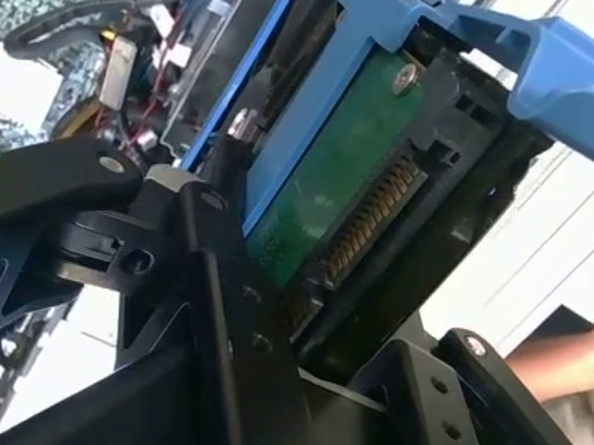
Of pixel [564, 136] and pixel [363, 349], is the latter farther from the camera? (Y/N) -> Y.
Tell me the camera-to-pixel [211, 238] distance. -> 102 millimeters.
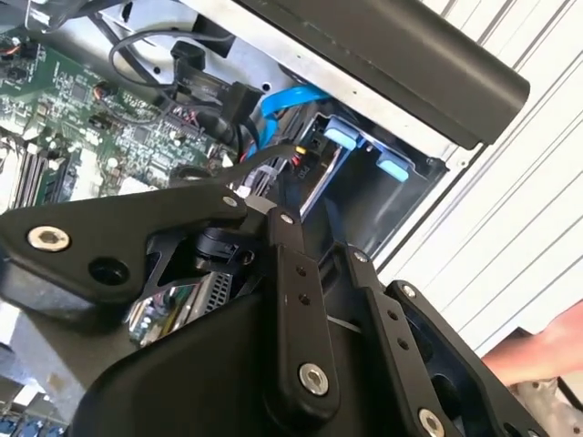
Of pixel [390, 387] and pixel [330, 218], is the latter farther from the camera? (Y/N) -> Y.
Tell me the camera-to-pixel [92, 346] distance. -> 64 millimeters.
